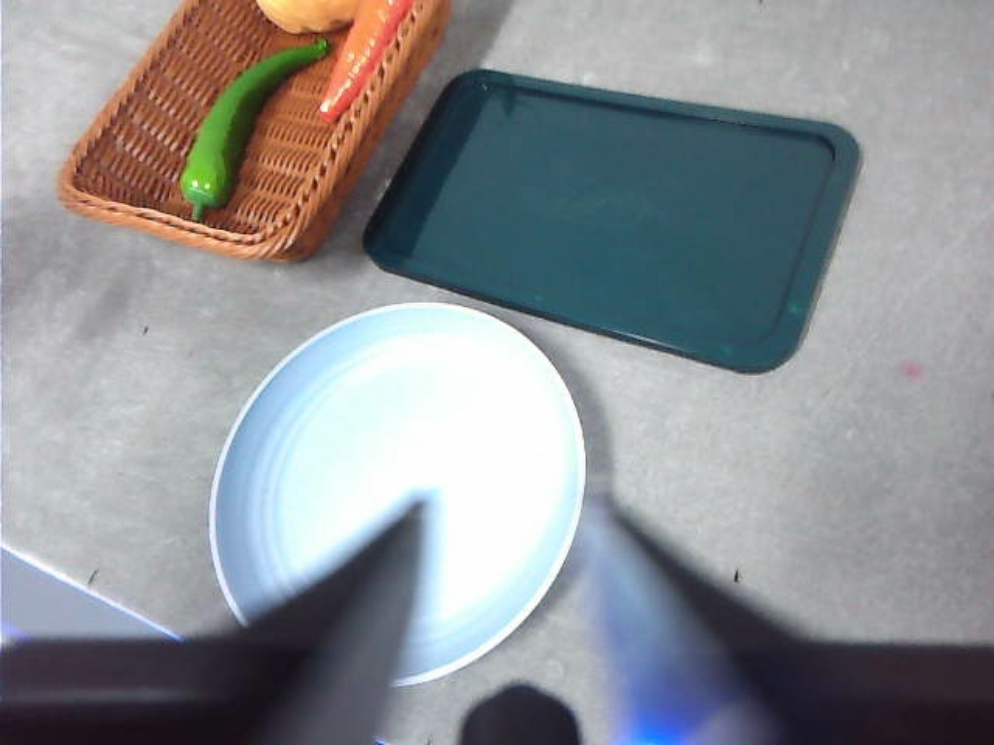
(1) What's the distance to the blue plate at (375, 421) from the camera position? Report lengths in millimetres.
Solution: The blue plate at (375, 421) sits about 395 millimetres away.
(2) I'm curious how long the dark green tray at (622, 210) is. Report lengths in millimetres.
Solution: It's 271 millimetres long.
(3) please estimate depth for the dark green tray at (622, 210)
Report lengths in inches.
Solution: It's 16.2 inches away.
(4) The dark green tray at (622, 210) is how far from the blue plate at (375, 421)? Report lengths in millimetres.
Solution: About 189 millimetres, straight-line.
